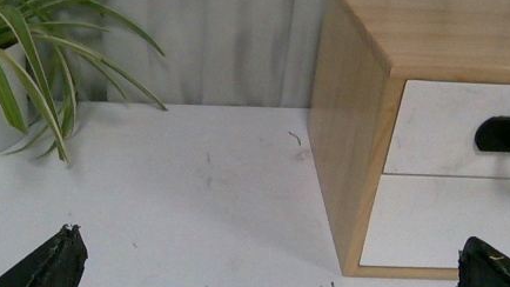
Advance the TCP 30 cm along its approach direction: would it remain short of the drawer at (434, 127)?
A. Yes
B. No
Answer: B. No
Is the gripper currently to the right of the drawer at (434, 127), so that it must move left?
A. Yes
B. No
Answer: B. No
